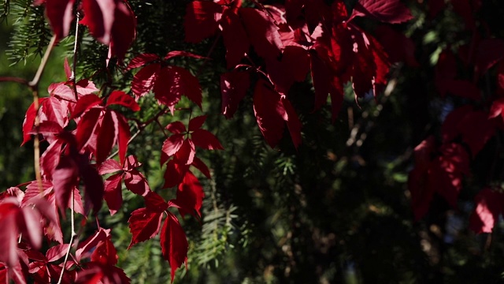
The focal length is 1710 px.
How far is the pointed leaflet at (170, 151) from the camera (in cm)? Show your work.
Endpoints: (160, 158), (183, 137)
Real size ~ 3.5 cm
Size in the image = sqrt((183 - 160)**2 + (158 - 137)**2) = 31 px
Distance = focal length * real size / size in the image = 1710 * 3.5 / 31 = 193.1 cm
